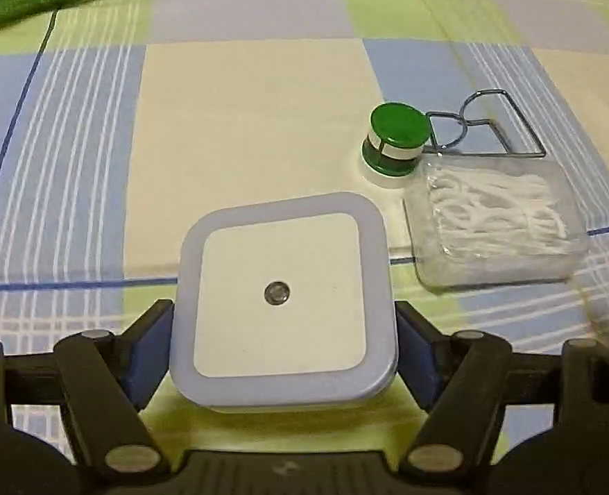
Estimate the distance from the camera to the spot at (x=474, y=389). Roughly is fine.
8 centimetres
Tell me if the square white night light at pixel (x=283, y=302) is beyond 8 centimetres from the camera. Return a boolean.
true
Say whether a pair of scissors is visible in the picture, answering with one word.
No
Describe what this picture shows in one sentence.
A black gripper is around a square white device with a pale bluish border on a patterned cloth, with a small green-topped container, a clear box of white items and a bent metal wire piece nearby.
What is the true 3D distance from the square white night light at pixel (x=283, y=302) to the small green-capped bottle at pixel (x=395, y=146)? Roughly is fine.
13 centimetres
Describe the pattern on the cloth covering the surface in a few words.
Plaid with coloured blocks and stripes
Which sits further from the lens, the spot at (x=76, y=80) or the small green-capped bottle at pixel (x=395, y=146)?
the spot at (x=76, y=80)
